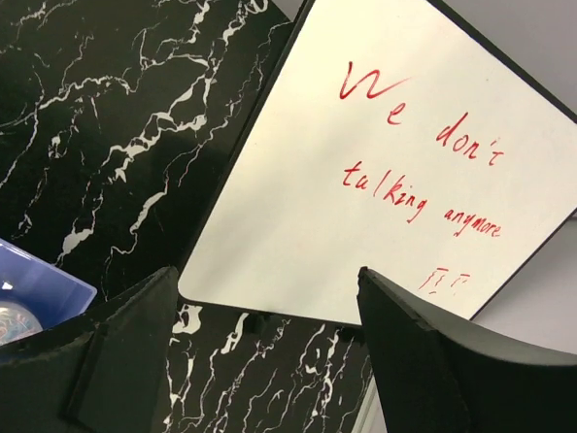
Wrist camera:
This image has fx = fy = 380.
Input: What's the horizontal offset of the white board at pixel <288, 236> from the tool tip in this view?
Output: 19 mm to the right
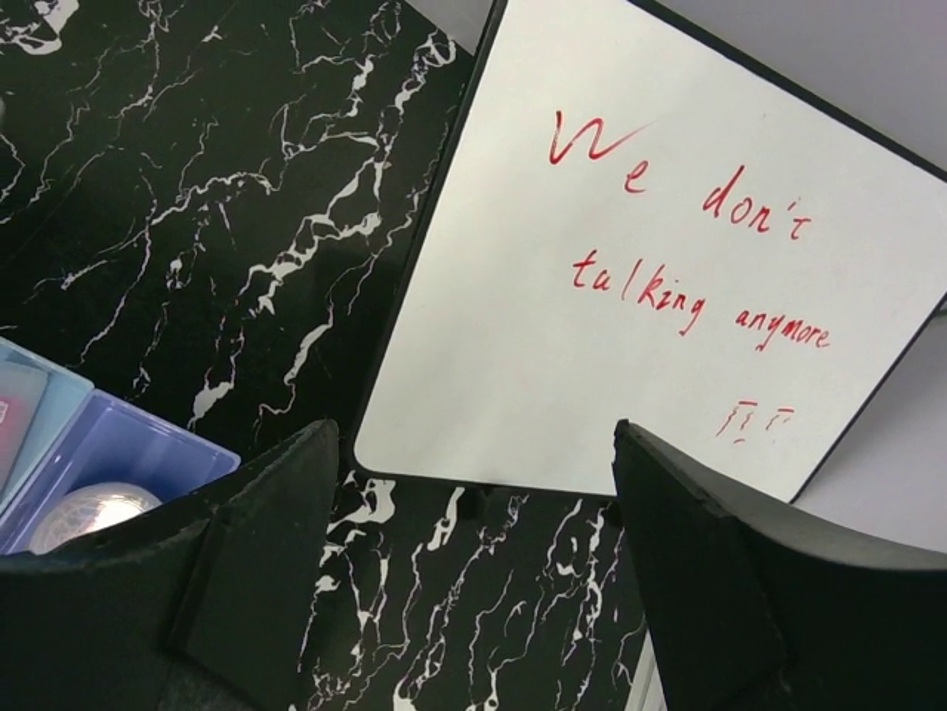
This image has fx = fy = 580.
Input: What's the horizontal offset of the white board at pixel <511, 371> from the tool tip in this view?
Output: 22 mm to the right
